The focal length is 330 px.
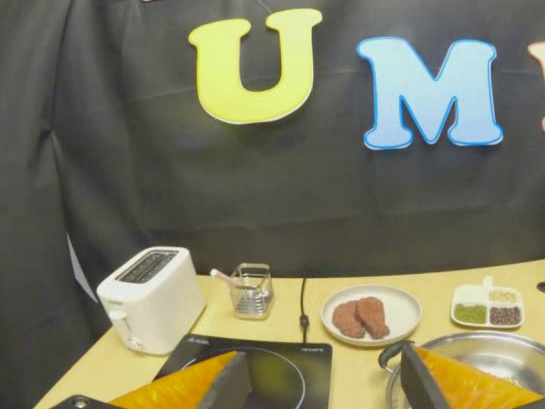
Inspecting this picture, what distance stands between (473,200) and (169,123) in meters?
0.891

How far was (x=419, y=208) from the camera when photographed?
0.788 meters

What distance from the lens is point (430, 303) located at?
0.666 meters

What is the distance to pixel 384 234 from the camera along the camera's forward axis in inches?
32.60

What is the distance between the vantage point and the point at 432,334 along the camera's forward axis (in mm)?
552

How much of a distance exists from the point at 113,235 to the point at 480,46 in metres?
1.309

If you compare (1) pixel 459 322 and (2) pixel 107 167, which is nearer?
(1) pixel 459 322

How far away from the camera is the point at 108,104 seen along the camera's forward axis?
880 millimetres

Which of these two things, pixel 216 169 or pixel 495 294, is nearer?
pixel 495 294

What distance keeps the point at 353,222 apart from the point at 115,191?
74.9 cm

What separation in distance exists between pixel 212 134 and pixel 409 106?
528mm

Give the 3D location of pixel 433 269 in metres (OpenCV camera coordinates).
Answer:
(0.462, 0.221, 0.827)

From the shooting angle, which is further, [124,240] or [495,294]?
[124,240]

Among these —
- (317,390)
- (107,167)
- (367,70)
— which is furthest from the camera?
(107,167)

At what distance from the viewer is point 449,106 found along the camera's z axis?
69.9cm

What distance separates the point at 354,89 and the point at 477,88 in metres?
0.339

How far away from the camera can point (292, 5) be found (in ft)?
2.311

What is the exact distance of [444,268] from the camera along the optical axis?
32.27 inches

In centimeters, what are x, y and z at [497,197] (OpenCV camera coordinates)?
(62.2, -1.9, 73.0)

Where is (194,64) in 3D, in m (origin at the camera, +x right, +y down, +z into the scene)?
(-0.233, -0.437, 0.799)

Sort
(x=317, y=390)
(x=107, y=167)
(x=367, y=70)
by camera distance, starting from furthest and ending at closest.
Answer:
1. (x=107, y=167)
2. (x=367, y=70)
3. (x=317, y=390)

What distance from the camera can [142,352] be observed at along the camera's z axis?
59.4 cm

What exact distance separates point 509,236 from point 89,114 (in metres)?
1.395
